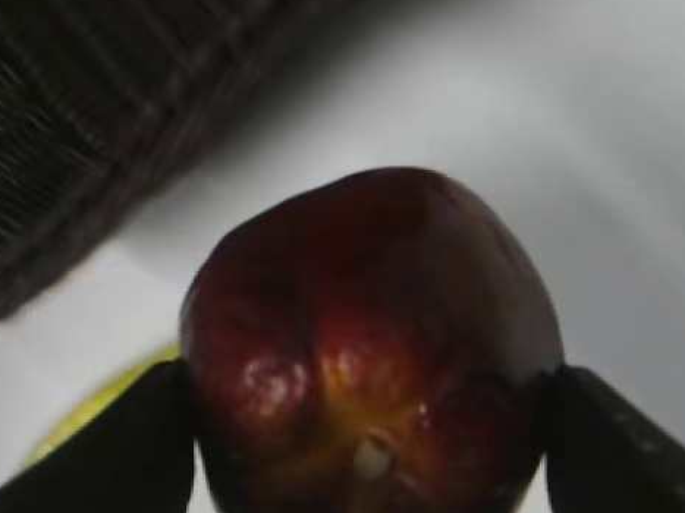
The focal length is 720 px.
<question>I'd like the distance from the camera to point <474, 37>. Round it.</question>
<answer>29 cm</answer>
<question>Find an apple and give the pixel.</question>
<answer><370, 381></answer>
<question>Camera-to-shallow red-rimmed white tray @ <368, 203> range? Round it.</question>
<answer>Not in the image</answer>
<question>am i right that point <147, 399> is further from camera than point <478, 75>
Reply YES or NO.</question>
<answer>NO</answer>
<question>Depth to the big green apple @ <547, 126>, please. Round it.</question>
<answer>No big green apple in this image</answer>
